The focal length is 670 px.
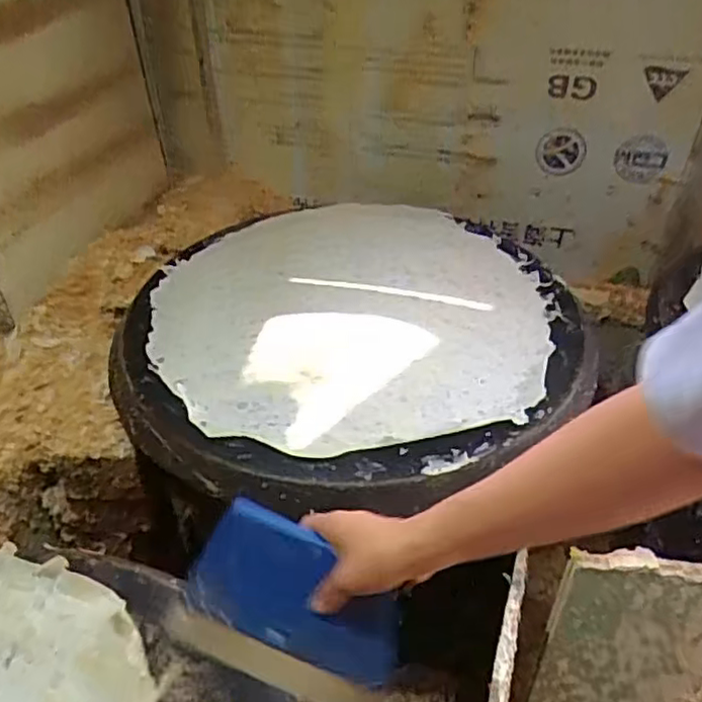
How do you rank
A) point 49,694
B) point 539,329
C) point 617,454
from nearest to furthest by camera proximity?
point 617,454
point 49,694
point 539,329

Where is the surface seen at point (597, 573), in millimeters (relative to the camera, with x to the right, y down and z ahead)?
(263, 237, 711)

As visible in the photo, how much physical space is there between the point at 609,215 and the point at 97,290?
0.926 meters

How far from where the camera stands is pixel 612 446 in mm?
429

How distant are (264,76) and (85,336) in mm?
522

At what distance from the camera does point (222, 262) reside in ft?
3.067

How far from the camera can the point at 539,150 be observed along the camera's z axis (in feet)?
3.809

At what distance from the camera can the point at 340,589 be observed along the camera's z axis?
486 millimetres

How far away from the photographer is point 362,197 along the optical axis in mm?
1399

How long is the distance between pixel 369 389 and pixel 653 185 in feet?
2.497

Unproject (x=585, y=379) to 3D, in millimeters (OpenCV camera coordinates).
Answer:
(280, 34, 795)

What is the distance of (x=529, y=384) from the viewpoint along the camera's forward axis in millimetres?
768

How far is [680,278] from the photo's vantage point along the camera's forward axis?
0.971 m

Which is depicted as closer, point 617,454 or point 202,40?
point 617,454

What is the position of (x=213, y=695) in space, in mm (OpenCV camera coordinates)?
(-106, 267, 517)

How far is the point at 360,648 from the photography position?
0.955 meters

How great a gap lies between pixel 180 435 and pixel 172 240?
529 millimetres

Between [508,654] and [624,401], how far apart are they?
1.097ft

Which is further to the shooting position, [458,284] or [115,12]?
[115,12]

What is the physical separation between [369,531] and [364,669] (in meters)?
0.571

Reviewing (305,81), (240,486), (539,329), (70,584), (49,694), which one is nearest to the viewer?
(49,694)

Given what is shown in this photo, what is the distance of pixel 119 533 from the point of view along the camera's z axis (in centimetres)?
93.8

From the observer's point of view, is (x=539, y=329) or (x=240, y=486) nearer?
(x=240, y=486)
